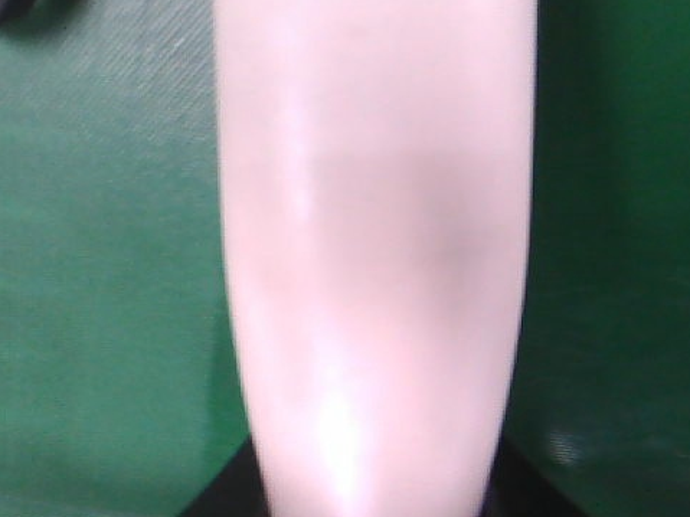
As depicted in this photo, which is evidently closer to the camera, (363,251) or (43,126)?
(363,251)

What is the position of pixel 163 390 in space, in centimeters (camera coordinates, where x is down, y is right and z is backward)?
(3.6, -5.0, -19.7)

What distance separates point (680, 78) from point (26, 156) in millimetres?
158

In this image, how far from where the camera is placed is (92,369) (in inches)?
7.77

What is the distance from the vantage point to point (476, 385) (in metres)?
0.085

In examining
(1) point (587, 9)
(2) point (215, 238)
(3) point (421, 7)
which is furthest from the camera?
(2) point (215, 238)

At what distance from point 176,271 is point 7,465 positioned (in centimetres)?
7.9

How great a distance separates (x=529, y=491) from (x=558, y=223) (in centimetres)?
10.3

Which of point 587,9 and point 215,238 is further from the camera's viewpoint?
point 215,238

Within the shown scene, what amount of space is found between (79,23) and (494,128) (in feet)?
0.412

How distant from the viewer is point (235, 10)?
0.078 metres

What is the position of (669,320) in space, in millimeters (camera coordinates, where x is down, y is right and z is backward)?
(16, 83, -181)

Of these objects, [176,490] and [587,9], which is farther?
[176,490]

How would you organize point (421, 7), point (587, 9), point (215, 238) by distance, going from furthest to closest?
point (215, 238)
point (587, 9)
point (421, 7)

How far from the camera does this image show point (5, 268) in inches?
7.57

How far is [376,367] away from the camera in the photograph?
0.081m

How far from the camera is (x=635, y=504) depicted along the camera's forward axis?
19.9cm

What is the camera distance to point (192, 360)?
19.6cm

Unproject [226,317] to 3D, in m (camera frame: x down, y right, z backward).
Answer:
(0.015, -0.031, -0.188)

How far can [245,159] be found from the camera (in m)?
0.081

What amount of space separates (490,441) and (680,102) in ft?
0.363

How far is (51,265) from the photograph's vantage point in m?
0.191

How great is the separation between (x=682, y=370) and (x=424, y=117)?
143 mm
